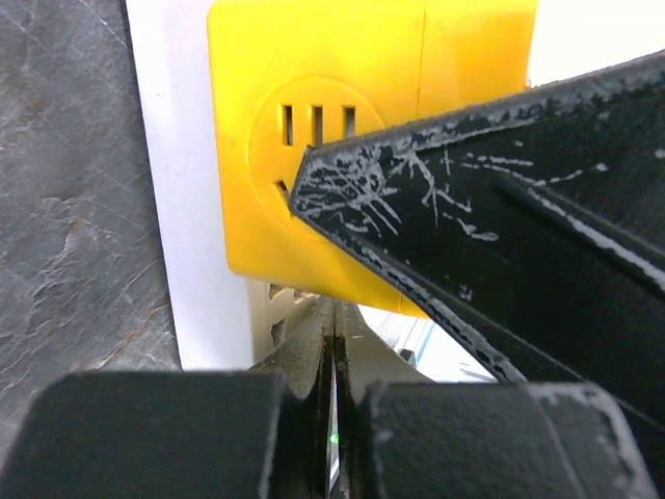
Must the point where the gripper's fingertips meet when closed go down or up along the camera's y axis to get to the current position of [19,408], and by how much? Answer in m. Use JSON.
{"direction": "down", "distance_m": 0.018}

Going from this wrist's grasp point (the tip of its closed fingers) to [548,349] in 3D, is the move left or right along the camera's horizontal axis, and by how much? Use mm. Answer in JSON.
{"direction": "right", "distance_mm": 32}

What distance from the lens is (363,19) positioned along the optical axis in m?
0.067

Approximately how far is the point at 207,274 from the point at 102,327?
0.101 feet

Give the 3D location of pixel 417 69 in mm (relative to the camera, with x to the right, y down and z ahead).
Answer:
(13, -30, 66)

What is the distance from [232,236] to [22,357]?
0.055m

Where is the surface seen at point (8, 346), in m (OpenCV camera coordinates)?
(-0.074, 0.021, 0.090)

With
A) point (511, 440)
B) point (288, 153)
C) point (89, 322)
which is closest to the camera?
point (511, 440)

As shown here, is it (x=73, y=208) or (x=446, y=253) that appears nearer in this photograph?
(x=446, y=253)

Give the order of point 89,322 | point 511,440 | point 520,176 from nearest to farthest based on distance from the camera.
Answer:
1. point 511,440
2. point 520,176
3. point 89,322

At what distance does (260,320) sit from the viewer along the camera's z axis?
0.115 meters

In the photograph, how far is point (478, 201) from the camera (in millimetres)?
57

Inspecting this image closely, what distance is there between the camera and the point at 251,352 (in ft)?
0.382

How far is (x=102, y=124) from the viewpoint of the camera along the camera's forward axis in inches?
3.94

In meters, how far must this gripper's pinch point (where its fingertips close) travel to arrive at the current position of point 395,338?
0.201

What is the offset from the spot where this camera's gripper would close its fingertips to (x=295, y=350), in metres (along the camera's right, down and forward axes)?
(-0.008, 0.004, -0.058)

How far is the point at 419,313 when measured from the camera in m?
0.083

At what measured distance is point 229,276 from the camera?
0.110 metres

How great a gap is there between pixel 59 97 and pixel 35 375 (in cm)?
6.5

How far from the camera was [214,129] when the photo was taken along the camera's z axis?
0.088 meters

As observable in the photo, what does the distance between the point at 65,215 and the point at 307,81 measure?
0.067m

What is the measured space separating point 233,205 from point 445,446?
0.245ft

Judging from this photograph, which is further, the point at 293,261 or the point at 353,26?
the point at 293,261

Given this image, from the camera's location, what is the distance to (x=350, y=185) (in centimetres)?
6.7

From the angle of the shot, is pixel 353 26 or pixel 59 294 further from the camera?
pixel 59 294

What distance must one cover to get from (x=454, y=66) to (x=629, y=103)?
2.6cm

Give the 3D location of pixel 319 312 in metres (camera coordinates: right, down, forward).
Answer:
(-0.006, 0.018, 0.122)
